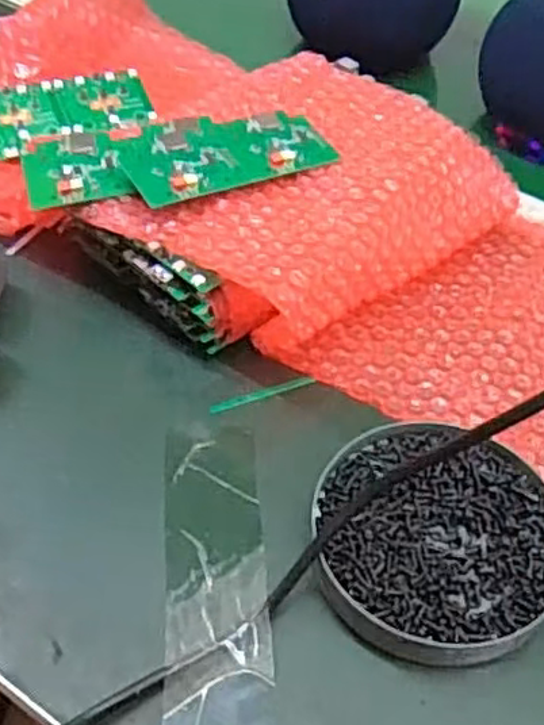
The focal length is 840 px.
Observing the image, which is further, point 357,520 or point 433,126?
point 433,126

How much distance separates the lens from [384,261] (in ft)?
1.48

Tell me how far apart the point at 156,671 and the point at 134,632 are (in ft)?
0.07

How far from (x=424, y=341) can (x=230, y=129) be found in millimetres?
163

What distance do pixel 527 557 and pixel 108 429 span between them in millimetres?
212

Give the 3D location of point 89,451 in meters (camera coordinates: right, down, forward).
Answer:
(-0.090, 0.044, 0.419)

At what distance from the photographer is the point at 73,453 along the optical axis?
418 mm

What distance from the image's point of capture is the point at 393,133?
498mm

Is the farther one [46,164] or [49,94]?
[49,94]

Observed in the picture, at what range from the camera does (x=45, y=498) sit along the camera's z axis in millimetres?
400

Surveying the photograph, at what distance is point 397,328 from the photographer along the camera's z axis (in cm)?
47.5

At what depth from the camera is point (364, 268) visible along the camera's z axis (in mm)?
439

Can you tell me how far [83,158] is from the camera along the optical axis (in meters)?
0.47

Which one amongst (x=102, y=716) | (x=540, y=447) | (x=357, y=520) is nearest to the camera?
(x=102, y=716)

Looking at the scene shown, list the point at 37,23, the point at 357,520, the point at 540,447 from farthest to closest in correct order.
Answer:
the point at 37,23 → the point at 540,447 → the point at 357,520

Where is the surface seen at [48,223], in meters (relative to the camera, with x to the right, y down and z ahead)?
(-0.136, -0.084, 0.518)

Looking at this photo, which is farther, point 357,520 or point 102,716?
point 357,520

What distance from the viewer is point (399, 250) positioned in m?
0.46

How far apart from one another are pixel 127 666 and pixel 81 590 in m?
0.04

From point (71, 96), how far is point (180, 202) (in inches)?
6.69

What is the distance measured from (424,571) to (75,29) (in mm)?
426

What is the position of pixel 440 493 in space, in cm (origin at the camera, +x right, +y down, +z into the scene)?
(7.8, 6.0, 38.4)

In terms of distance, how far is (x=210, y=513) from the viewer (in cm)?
39.4
